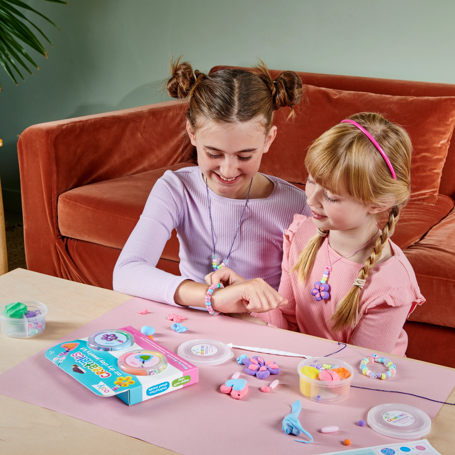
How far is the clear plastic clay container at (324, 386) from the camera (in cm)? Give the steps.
Endpoints: (297, 372), (353, 372)
Physical span: about 7.7 cm
Span in pixels = 353 - 297 = 56 px
Focal length: about 500 px
Depth = focal length * physical span / span in pixels = 500 * 7.7 / 56 = 68.8 cm
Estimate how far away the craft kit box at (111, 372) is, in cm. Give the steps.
Endpoints: (45, 352), (197, 381)
Physical span: about 21.2 cm
Span in pixels = sqrt((197 - 45)^2 + (381 - 352)^2) = 155 px
Depth = focal length * physical span / span in pixels = 500 * 21.2 / 155 = 68.4 cm
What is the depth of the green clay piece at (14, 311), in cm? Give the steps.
Endpoints: (3, 310), (27, 310)
Physical span: about 3.8 cm
Span in pixels = 27 - 3 = 24 px
Depth = focal length * physical span / span in pixels = 500 * 3.8 / 24 = 79.2 cm
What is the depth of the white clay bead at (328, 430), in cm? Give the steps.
Endpoints: (320, 430), (338, 428)
Physical span: about 2.2 cm
Span in pixels = sqrt((338 - 320)^2 + (430 - 428)^2) = 18 px
Depth = focal length * physical span / span in pixels = 500 * 2.2 / 18 = 61.1 cm
